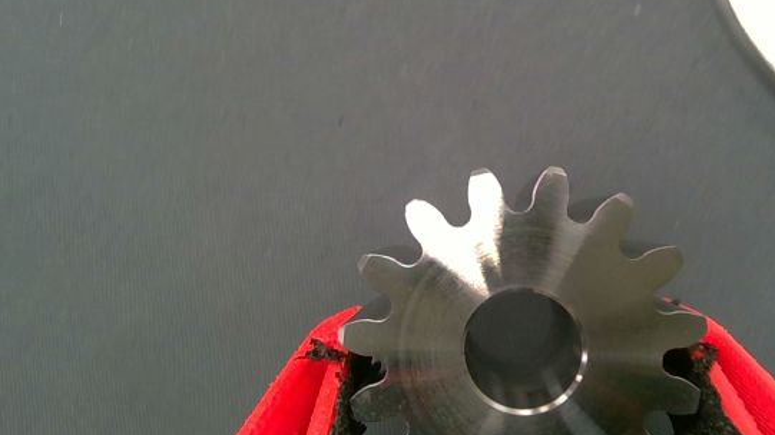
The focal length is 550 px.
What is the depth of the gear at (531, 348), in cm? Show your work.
True size ≈ 4.4 cm
Edges: (368, 356), (694, 342)
Apparent size = sqrt((694 - 368)^2 + (356 - 342)^2) = 326 px
Distance = focal length * true size / apparent size = 550 * 4.4 / 326 = 7.4 cm
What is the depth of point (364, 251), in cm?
14.7
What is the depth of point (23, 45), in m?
0.16
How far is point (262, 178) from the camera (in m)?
0.15
